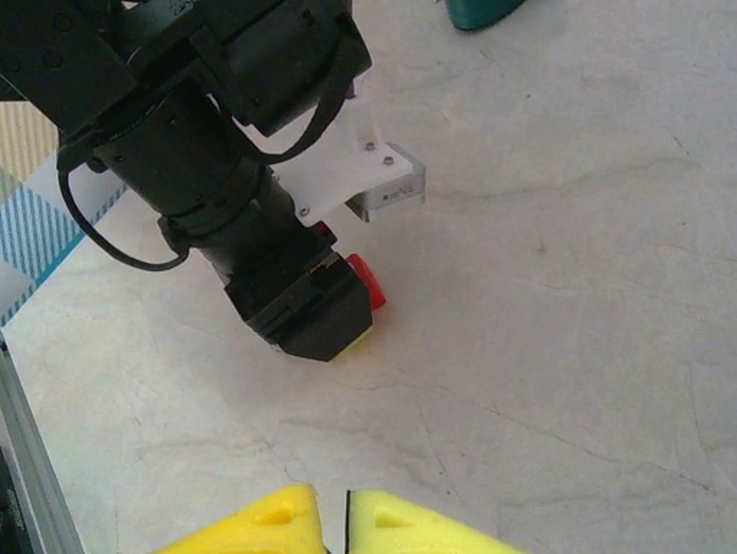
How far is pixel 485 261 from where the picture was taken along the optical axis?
0.363 m

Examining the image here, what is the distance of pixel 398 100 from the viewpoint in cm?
49.9

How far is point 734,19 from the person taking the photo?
379 millimetres

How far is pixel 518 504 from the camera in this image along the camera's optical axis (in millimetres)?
274

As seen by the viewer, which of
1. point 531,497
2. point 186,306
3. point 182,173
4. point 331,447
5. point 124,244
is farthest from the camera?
point 124,244

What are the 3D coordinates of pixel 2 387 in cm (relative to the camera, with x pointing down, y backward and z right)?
(11.3, -54.8, -37.7)

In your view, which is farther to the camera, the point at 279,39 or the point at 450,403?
the point at 450,403

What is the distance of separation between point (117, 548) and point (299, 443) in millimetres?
154

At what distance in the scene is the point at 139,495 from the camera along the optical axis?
0.386m

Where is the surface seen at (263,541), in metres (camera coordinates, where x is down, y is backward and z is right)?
(0.034, -0.070, -0.013)

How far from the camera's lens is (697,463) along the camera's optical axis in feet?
0.825

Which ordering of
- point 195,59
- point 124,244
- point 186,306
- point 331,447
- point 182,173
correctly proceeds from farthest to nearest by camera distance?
point 124,244 → point 186,306 → point 331,447 → point 182,173 → point 195,59

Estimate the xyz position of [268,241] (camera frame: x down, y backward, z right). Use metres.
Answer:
(-0.018, -0.290, -0.052)

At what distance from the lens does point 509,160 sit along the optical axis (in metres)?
0.401

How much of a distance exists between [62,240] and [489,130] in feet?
1.747

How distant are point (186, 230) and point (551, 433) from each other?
0.679 ft

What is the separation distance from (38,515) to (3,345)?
10.31 inches

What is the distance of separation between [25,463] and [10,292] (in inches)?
10.96

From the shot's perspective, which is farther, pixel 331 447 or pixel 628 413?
pixel 331 447

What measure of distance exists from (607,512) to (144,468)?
1.010 feet

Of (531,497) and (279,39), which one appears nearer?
(279,39)

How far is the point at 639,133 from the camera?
36.4cm

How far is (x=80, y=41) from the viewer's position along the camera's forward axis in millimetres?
190
